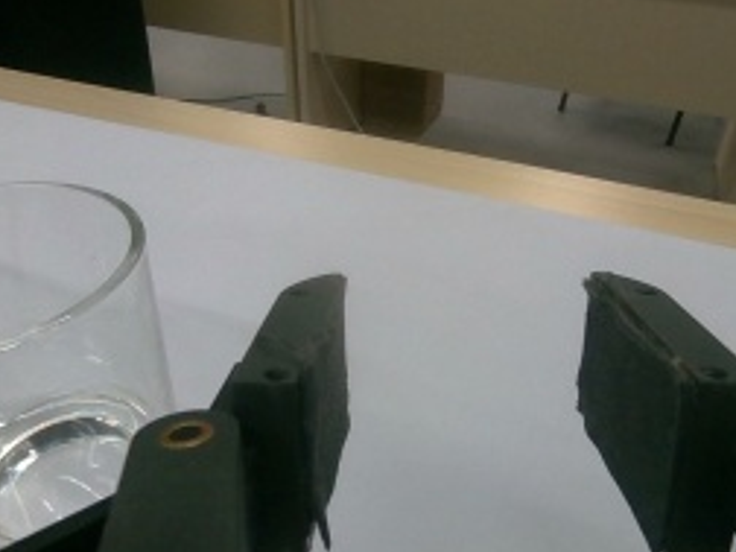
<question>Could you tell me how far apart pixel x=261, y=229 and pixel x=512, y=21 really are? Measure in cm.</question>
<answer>133.4 cm</answer>
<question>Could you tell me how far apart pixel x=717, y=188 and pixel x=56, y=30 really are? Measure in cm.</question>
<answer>175.6 cm</answer>
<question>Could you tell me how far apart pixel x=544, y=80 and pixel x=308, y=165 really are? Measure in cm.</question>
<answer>129.0 cm</answer>
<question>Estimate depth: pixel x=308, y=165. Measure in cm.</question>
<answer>37.9 cm</answer>
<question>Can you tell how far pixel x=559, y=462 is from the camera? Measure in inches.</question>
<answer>7.9 in</answer>
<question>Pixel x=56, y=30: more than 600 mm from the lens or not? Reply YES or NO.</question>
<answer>YES</answer>
